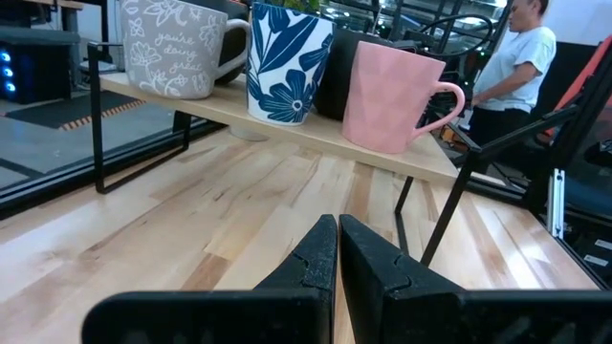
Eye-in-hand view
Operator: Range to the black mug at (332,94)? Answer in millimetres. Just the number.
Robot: 401
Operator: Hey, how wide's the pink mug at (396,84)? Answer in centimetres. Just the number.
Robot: 12.2
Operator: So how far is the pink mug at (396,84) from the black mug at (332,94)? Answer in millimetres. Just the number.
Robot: 123
